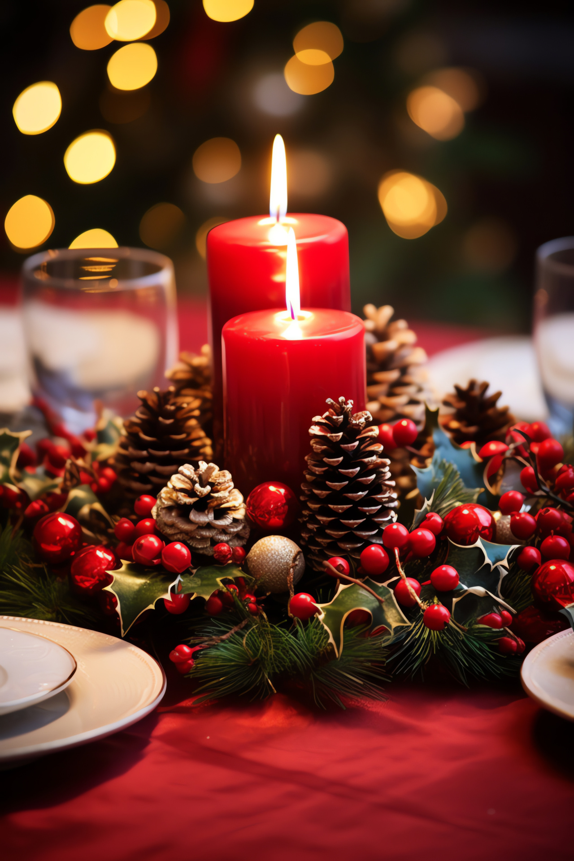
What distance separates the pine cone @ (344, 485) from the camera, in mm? 590 mm.
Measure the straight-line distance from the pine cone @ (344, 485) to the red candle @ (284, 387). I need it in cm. 6.0 cm.
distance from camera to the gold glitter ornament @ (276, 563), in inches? 23.4 in.
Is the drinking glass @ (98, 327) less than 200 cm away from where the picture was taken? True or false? True.
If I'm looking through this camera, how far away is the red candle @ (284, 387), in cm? 61.8 cm.
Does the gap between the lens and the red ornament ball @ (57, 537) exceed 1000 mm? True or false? False.
